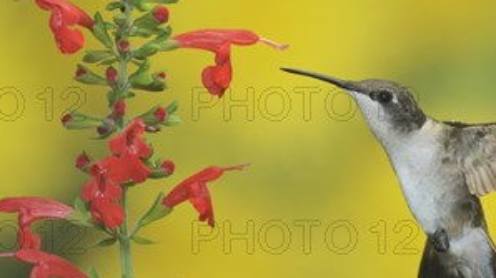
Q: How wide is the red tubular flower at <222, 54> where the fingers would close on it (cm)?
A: approximately 1.2 centimetres
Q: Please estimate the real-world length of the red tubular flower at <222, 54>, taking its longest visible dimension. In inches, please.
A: approximately 0.8 inches
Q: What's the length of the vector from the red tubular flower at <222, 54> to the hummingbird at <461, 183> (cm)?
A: approximately 14.5 centimetres
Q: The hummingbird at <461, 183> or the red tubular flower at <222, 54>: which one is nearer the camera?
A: the red tubular flower
